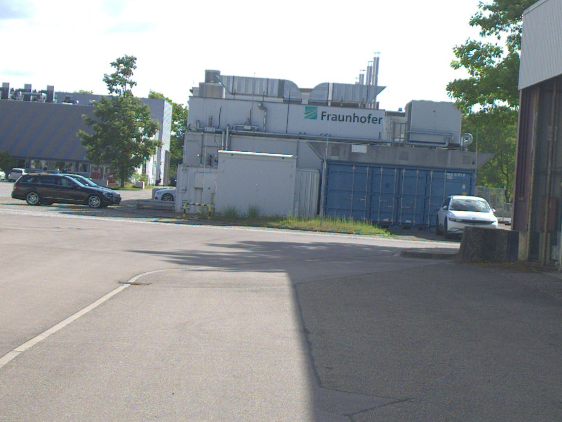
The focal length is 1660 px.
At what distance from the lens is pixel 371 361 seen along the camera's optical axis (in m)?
14.6

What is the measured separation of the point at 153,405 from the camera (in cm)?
1130

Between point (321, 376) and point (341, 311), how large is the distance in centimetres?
723

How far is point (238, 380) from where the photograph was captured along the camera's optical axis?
1288 cm

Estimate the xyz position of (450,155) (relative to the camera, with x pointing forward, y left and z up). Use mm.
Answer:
(65990, -6734, 2173)

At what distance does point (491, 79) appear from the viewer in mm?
48184

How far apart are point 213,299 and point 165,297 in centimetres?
65

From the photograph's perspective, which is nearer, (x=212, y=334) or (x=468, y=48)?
(x=212, y=334)

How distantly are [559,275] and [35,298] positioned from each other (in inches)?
549

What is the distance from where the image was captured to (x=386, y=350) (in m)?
15.9

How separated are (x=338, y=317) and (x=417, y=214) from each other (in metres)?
46.5

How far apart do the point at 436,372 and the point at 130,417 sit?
4071 millimetres

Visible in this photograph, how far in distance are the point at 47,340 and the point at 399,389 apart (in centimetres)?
414

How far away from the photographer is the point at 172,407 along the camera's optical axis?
11.3 metres

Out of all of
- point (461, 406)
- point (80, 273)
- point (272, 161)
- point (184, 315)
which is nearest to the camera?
point (461, 406)

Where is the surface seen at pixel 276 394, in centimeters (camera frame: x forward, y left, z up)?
(1207, 4, -132)

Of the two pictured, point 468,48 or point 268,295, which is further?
point 468,48

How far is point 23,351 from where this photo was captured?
14428 millimetres

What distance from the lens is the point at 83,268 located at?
2750 centimetres

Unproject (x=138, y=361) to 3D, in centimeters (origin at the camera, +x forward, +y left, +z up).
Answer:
(1390, 120, -125)

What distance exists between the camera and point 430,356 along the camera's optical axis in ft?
50.9

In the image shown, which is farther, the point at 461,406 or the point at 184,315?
the point at 184,315

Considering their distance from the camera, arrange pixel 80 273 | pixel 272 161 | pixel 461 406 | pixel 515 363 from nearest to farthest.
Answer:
1. pixel 461 406
2. pixel 515 363
3. pixel 80 273
4. pixel 272 161
